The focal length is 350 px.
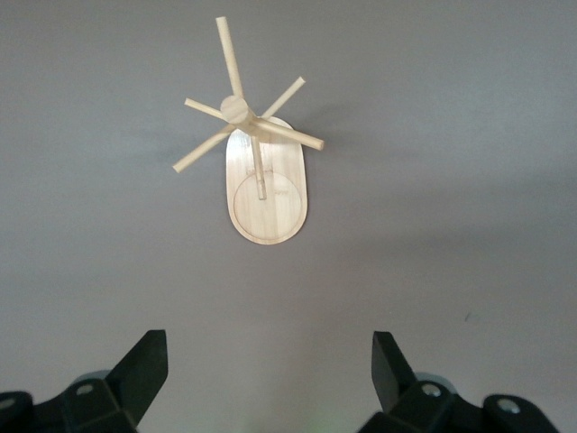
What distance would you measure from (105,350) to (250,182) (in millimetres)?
428

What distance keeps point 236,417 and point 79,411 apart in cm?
67.5

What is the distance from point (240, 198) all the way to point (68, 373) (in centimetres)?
48.1

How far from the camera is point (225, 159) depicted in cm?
60.2

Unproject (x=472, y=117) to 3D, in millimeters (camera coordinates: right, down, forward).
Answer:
(307, -174, 587)

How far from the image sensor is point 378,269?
2.066 ft

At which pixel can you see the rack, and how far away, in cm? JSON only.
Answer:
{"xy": [270, 212], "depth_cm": 60.6}

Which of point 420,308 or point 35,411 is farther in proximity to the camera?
point 420,308

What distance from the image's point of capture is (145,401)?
0.429 feet

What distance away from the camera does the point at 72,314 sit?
2.131 ft

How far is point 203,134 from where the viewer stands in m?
0.596

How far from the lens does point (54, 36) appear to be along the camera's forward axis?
57.2cm

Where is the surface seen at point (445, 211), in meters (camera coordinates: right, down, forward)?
(0.272, -0.016, 0.612)

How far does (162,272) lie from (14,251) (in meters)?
0.272

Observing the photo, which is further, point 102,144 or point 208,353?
point 208,353

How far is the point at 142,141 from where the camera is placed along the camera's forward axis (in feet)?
1.964

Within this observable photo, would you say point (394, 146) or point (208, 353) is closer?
point (394, 146)

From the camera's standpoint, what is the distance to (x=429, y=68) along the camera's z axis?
57.5cm
